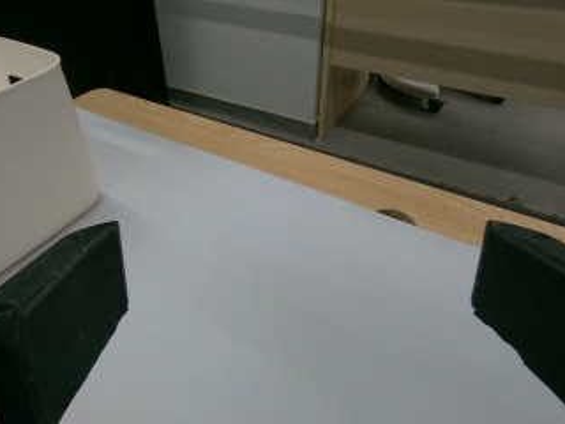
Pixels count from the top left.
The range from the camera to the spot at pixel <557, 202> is 134.1 centimeters.
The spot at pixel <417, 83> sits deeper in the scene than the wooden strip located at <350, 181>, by 130.2 centimeters.
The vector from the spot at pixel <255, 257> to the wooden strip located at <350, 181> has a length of 17.3 centimeters.
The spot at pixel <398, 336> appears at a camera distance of 28.8 centimeters.
